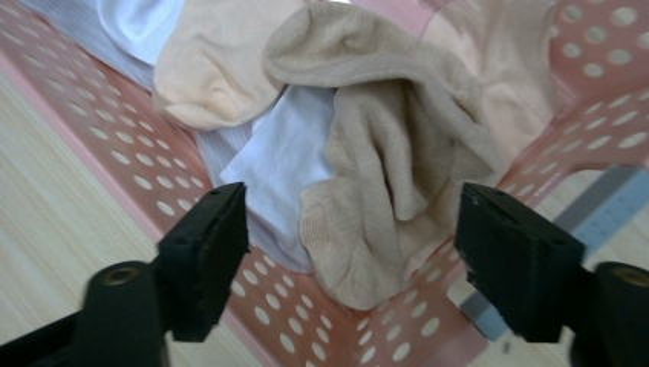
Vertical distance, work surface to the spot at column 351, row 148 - 2.4 cm
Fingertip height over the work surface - 9.0 cm
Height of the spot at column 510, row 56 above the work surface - 1.7 cm
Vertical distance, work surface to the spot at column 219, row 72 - 2.4 cm
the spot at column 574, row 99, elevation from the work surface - 0.0 cm
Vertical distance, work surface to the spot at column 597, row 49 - 3.2 cm
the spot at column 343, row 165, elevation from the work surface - 1.6 cm
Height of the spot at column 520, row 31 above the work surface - 2.5 cm
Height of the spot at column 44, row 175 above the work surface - 0.0 cm
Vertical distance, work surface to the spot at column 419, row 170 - 1.9 cm
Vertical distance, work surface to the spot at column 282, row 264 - 1.6 cm
